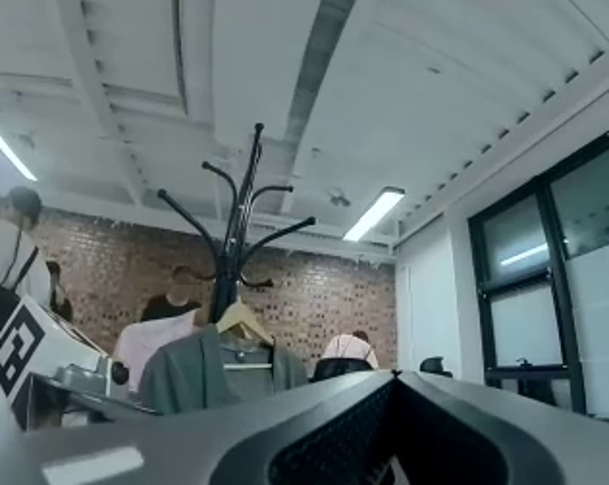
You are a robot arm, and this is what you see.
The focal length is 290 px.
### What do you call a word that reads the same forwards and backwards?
It is called a palindrome.

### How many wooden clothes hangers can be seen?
There is one wooden clothes hanger.

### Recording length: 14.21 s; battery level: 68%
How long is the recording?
14.21 s

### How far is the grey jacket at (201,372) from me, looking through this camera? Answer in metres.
0.55

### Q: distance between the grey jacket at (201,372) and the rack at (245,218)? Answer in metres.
0.40

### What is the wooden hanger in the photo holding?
a grey-green jacket

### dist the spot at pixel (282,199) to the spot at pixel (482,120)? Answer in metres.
2.33

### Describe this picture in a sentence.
An indoor room with a brick wall and white ceiling is seen from low down, with a dark coat stand, a jacket on a hanger and several people in the background.

